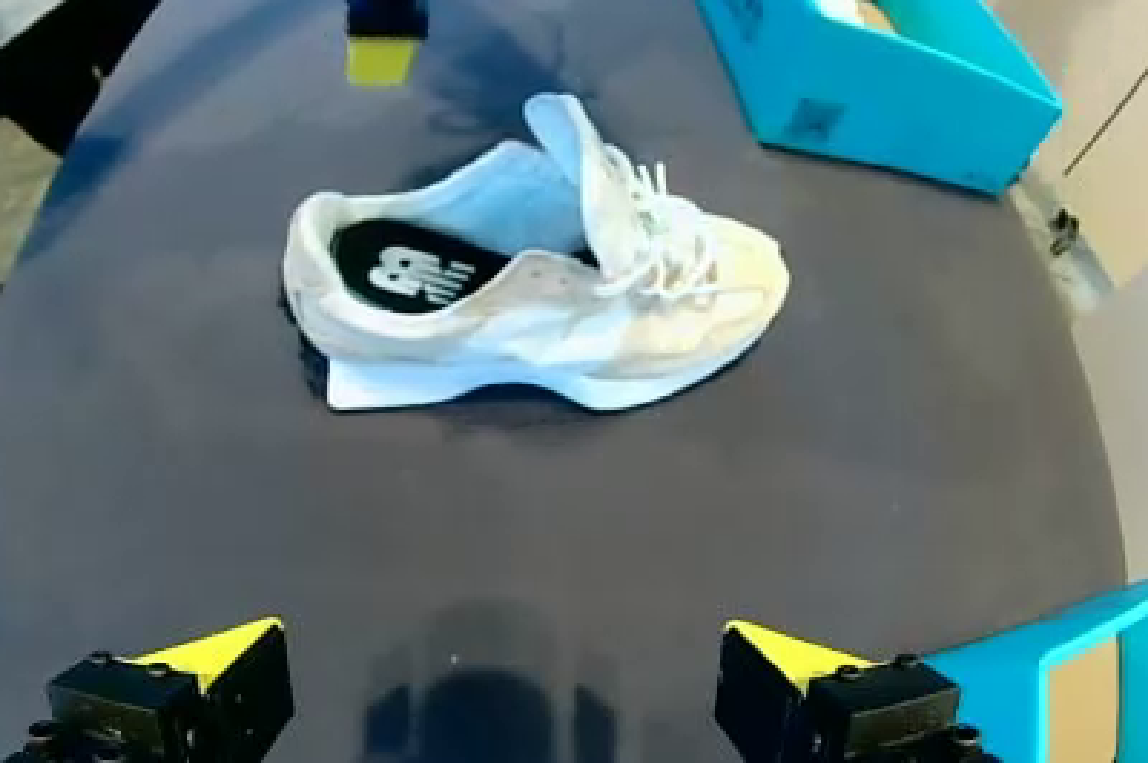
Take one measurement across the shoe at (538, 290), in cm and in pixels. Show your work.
Actual size ≈ 15.0 cm
Edge pixels: (479, 158), (591, 409)
Apparent size = √((591 - 479)² + (409 - 158)²) = 275 px
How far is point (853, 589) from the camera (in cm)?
31.0
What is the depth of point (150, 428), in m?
0.338
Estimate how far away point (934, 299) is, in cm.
39.1
